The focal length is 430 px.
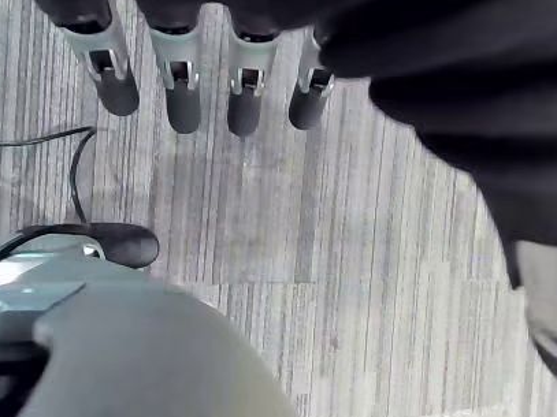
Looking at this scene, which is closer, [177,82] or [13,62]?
[177,82]

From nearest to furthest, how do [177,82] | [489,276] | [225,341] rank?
1. [225,341]
2. [177,82]
3. [489,276]

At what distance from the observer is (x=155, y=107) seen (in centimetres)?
58.5

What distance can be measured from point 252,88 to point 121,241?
441 mm

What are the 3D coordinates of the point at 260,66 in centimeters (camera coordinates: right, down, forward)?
(-0.7, -5.1, 15.3)

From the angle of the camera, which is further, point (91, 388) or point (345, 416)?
point (345, 416)

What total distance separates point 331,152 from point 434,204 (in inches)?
9.50

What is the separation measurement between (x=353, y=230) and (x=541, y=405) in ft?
2.22

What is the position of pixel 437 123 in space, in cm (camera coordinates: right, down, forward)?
(2.4, -1.3, 6.8)

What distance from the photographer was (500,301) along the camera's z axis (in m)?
0.92

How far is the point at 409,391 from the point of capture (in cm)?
82.0

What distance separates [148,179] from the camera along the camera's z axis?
0.59 metres

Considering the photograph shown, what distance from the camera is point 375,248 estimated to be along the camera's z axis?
2.490ft

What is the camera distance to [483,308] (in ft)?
2.96

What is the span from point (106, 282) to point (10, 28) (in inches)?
22.80

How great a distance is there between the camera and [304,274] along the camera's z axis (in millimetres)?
697

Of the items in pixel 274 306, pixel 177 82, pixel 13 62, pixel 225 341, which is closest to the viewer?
pixel 225 341

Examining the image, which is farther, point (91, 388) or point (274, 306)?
point (274, 306)

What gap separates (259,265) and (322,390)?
0.25 metres

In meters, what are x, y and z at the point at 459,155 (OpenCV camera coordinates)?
(0.028, -0.008, 0.071)

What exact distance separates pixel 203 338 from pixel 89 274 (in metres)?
0.12

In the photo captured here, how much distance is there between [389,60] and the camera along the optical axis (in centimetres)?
6.4

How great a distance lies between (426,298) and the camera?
823 mm
